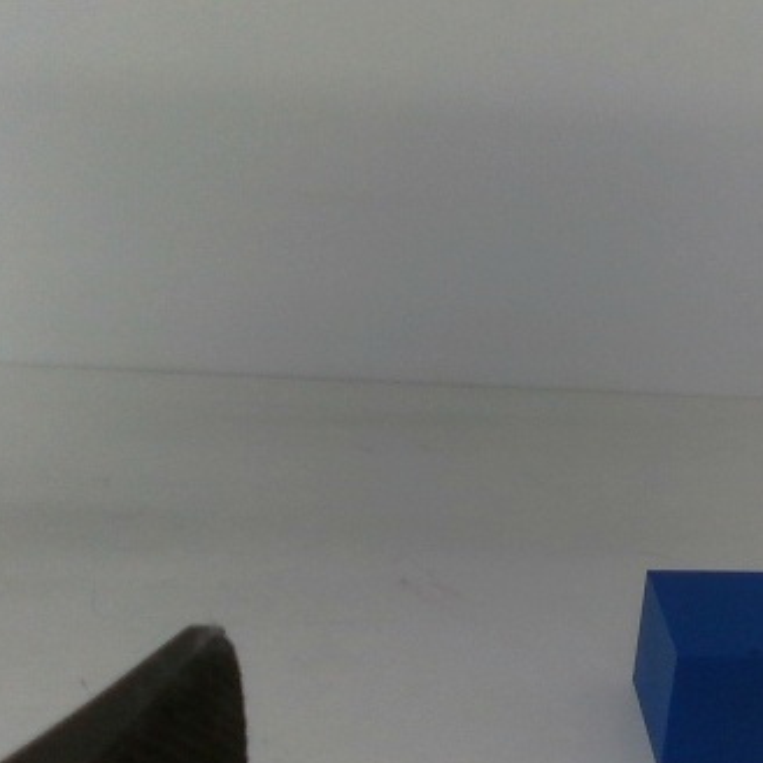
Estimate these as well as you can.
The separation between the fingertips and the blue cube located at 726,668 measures 0.230m.
